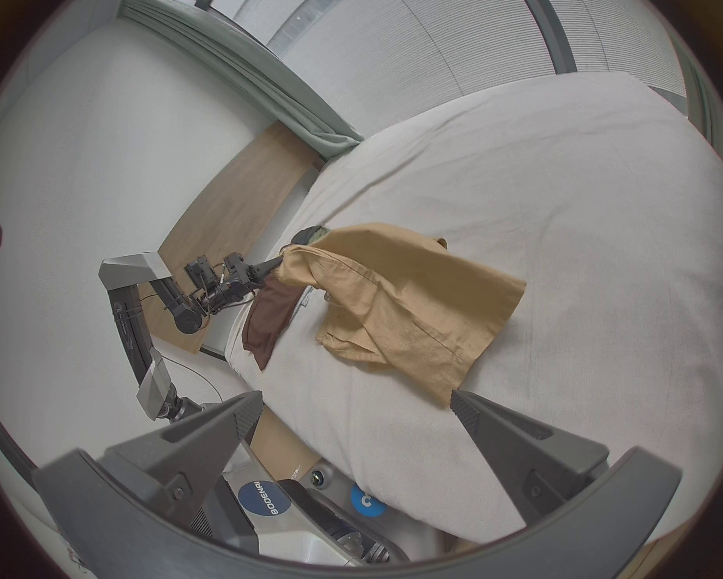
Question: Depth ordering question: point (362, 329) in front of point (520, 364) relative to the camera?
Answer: No.

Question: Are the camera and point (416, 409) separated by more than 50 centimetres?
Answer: No.

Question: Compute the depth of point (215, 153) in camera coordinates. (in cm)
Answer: About 86.0 centimetres.

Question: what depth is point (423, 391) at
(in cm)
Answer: About 26.5 centimetres.

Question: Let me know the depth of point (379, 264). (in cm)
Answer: About 33.7 centimetres.

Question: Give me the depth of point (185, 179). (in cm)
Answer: About 75.7 centimetres.

